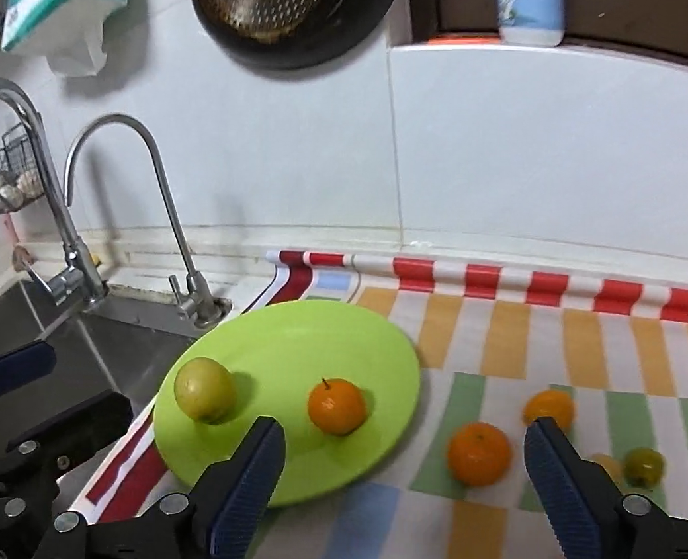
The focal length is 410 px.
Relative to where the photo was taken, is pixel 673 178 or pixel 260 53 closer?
pixel 673 178

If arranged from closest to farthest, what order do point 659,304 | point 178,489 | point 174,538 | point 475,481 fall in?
1. point 174,538
2. point 475,481
3. point 178,489
4. point 659,304

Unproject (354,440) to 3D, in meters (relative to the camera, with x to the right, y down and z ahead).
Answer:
(0.005, 0.109, 0.262)

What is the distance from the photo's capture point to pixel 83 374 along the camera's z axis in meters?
0.430

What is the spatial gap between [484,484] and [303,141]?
0.359 metres

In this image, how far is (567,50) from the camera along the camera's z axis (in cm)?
26.8

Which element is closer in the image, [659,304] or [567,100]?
[567,100]

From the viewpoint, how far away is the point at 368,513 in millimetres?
223

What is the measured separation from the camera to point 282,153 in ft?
1.413

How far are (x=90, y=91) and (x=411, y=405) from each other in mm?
624

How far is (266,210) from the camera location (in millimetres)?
480

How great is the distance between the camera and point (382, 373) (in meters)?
0.313

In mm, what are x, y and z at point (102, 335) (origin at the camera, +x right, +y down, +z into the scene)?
(-344, 70, 499)

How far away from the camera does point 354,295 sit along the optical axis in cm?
44.0

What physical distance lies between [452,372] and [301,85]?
0.310 metres

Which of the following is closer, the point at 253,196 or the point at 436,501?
the point at 436,501

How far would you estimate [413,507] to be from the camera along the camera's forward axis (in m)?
0.222

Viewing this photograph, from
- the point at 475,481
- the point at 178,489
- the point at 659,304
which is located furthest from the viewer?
the point at 659,304

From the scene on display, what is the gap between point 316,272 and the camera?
473mm

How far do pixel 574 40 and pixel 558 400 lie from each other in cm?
33.8

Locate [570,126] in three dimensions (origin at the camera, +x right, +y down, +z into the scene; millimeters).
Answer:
(191, -139, 298)

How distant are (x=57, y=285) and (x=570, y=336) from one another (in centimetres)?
67.3

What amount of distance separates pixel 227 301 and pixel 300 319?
13.6cm
